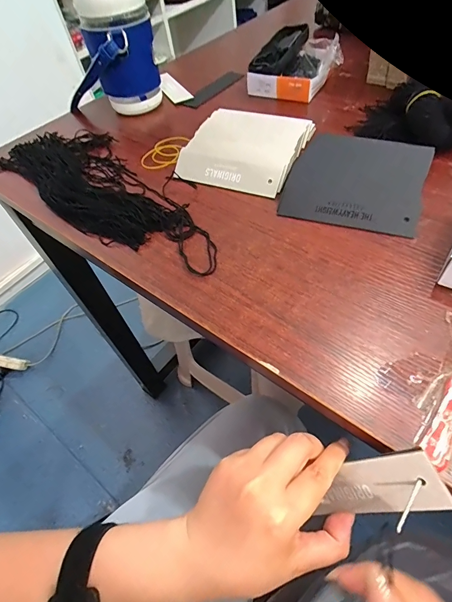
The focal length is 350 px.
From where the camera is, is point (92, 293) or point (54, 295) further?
point (54, 295)

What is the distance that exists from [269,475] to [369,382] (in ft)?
0.296

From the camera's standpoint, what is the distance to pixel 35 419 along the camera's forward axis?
1.032 metres

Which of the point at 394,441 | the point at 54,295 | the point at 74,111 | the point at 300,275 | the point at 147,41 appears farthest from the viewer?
the point at 54,295

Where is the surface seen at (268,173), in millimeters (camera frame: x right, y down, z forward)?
(45, -136, 371)

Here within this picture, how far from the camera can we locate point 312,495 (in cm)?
20.2

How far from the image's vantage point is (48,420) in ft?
3.381

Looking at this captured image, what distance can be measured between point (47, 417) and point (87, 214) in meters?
0.896

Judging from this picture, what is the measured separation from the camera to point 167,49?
1.559 metres

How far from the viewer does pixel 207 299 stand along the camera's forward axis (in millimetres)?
290

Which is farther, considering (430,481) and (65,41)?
(65,41)

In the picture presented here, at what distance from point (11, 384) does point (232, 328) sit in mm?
1095

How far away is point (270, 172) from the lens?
14.62 inches

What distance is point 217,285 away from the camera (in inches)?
11.74

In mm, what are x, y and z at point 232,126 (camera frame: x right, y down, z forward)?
(7, -213, 426)

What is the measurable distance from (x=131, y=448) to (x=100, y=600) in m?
0.793

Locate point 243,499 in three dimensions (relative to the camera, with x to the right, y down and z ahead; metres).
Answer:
(0.010, 0.112, 0.197)

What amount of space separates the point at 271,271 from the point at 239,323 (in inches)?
2.43

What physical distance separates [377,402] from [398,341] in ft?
0.167

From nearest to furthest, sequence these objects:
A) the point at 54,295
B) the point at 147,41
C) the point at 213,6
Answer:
the point at 147,41
the point at 54,295
the point at 213,6

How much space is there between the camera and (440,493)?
7.28 inches

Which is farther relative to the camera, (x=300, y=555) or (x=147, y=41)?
(x=147, y=41)

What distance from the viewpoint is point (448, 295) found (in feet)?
0.883
